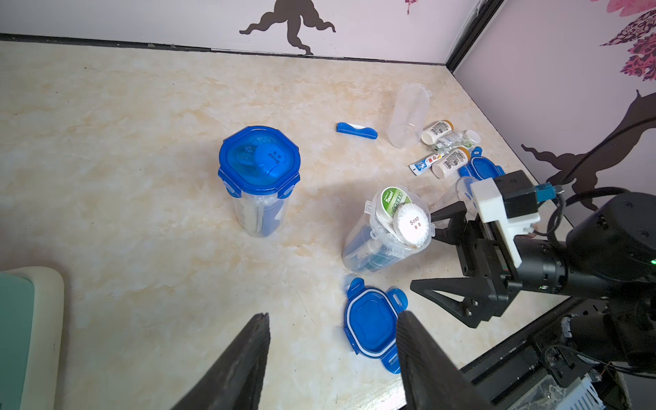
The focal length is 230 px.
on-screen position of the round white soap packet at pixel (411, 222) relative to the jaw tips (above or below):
Above.
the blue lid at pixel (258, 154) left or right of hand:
Left.
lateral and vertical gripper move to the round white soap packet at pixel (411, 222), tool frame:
Right by 90 mm and down by 53 mm.
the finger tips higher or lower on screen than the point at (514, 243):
Lower.
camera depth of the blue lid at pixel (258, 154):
251 mm.
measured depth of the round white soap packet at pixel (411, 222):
258 mm.
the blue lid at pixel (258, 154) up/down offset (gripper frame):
Up by 13 mm.
